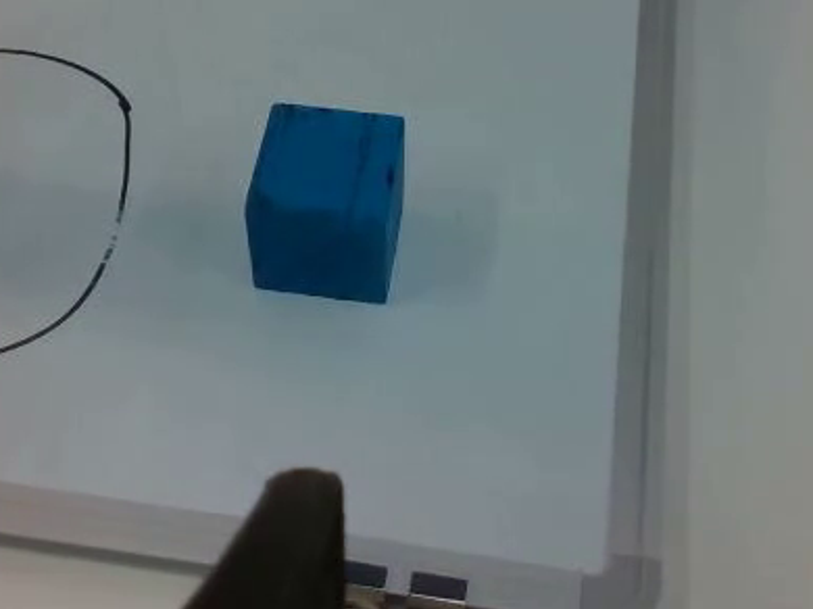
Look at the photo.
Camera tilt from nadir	36°
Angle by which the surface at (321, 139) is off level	1°
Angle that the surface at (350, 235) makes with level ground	90°
